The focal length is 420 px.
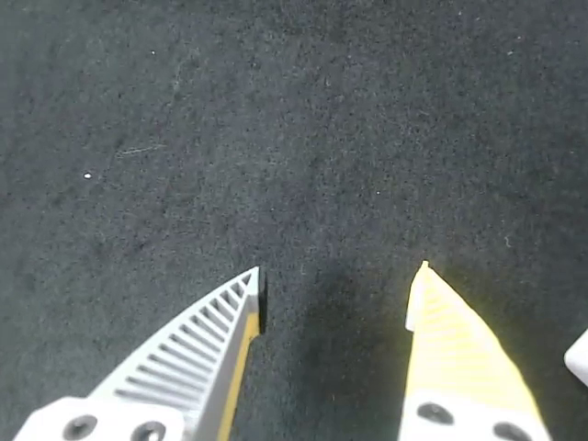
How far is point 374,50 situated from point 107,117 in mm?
113

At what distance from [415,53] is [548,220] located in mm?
79

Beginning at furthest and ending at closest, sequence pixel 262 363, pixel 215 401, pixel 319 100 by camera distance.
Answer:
pixel 319 100, pixel 262 363, pixel 215 401

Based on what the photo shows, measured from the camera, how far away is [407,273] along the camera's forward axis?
14.6cm

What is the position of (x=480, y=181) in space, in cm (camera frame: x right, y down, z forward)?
(7.0, -1.2, 15.0)

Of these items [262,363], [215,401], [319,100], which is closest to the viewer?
[215,401]

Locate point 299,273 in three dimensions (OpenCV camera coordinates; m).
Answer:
(0.006, 0.021, 0.151)

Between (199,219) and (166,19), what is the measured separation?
0.09 meters

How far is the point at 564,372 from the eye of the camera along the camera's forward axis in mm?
133

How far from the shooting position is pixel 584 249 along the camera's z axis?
14.1cm

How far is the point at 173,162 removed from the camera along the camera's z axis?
167mm

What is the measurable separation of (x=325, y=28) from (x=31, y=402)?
0.18m

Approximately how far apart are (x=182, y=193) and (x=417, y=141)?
9.2 cm

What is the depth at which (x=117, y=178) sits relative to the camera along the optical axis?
169mm

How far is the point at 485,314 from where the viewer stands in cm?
14.0

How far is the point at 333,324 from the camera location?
0.14 meters

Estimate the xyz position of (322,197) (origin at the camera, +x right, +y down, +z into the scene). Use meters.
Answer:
(0.014, -0.007, 0.156)

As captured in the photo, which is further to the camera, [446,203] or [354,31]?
[354,31]

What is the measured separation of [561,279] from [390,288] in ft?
0.18

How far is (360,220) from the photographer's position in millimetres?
152

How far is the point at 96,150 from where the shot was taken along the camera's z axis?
173mm

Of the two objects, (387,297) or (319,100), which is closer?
(387,297)
